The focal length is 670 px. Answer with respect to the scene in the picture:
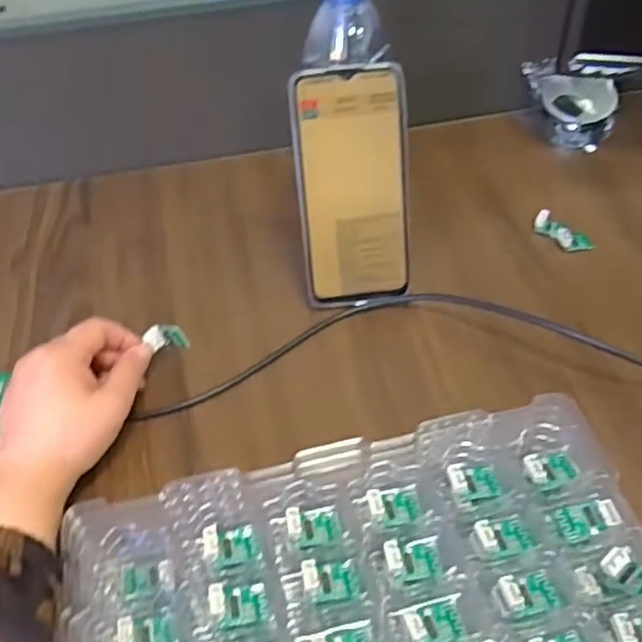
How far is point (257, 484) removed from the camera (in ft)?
1.173

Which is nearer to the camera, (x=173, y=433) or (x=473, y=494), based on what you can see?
(x=473, y=494)

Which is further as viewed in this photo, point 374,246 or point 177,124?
point 177,124

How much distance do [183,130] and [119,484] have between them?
1.455 ft

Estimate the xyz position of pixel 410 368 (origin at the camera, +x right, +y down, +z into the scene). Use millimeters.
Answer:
(61, 33, 459)

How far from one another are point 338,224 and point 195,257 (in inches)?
5.21

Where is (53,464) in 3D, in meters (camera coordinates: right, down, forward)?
(-0.146, 0.078, 0.368)

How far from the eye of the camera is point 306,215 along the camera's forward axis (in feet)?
1.527

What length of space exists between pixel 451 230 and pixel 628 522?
0.264 meters

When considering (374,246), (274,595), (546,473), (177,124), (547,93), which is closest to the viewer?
(274,595)

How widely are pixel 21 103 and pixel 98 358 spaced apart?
35.8 cm

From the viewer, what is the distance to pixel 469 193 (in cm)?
56.1

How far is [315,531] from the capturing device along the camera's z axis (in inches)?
13.56

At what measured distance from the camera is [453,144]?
0.597 m

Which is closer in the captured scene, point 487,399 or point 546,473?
point 546,473

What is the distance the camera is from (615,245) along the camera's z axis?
0.533 metres

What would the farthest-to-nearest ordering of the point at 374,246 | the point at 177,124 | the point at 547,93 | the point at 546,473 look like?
the point at 177,124 > the point at 547,93 > the point at 374,246 > the point at 546,473

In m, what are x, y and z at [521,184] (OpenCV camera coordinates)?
(0.173, -0.118, 0.579)

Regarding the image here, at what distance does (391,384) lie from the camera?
0.451 meters

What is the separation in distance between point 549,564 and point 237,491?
0.158 m

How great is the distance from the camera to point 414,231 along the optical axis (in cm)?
52.3

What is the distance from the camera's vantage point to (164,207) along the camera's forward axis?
0.578m

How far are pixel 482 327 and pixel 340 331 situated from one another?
0.333 ft
